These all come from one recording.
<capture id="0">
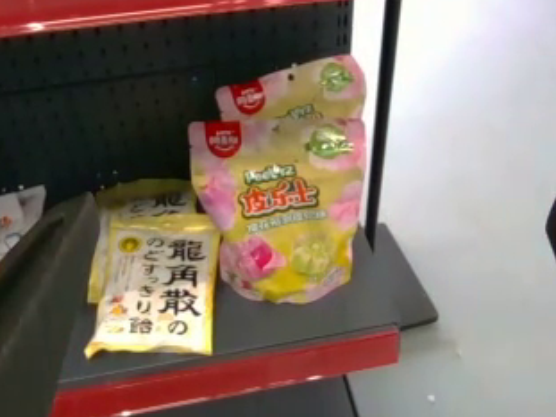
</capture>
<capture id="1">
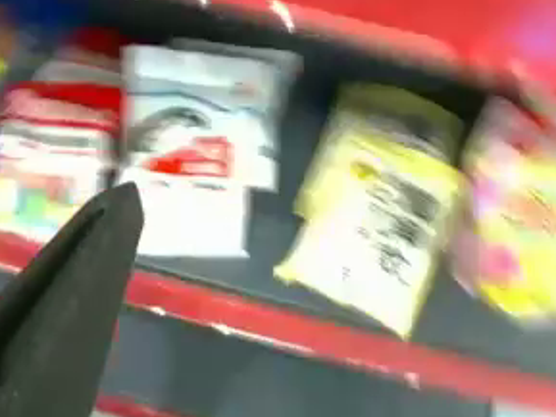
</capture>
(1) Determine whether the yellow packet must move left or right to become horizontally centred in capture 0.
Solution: right
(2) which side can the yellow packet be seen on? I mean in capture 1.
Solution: right
